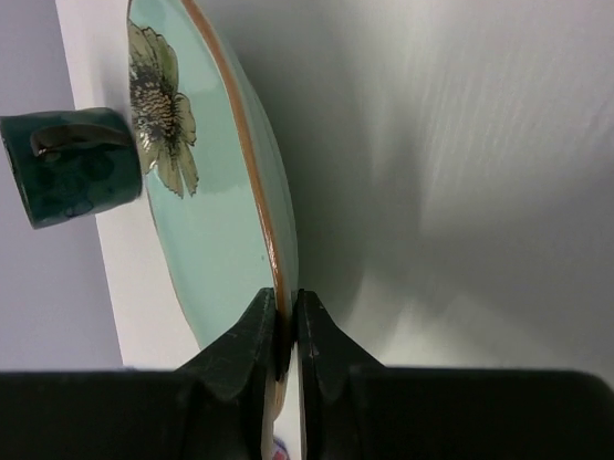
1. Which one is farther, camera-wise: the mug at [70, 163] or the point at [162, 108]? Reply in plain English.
Of the mug at [70, 163] and the point at [162, 108], the more remote from the camera is the mug at [70, 163].
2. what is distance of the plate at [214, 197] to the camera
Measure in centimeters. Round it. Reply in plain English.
The plate at [214, 197] has a depth from the camera of 21 cm.
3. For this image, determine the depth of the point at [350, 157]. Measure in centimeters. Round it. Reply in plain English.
Seen from the camera, the point at [350, 157] lies at a depth of 15 cm.
